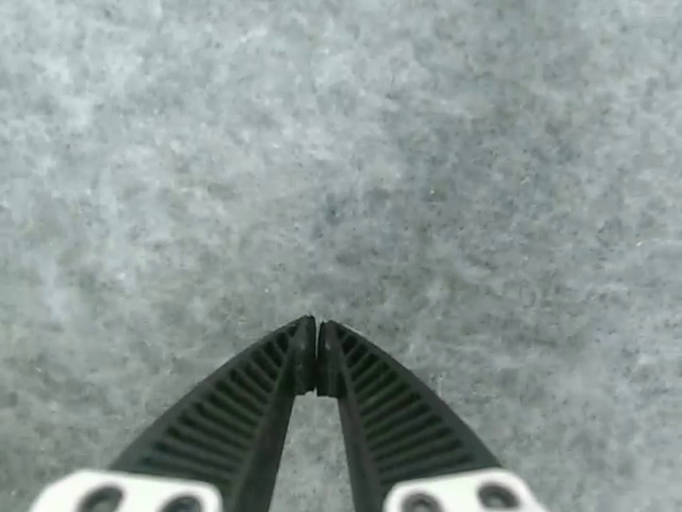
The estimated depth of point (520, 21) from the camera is 5 in.
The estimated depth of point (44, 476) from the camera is 6 in.
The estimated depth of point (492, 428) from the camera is 6 in.
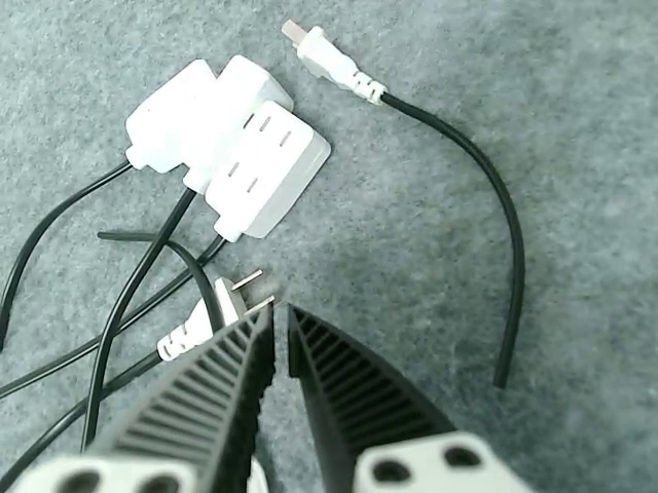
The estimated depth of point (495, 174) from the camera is 5 in.
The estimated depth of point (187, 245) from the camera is 7 in.
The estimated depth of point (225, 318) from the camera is 6 in.
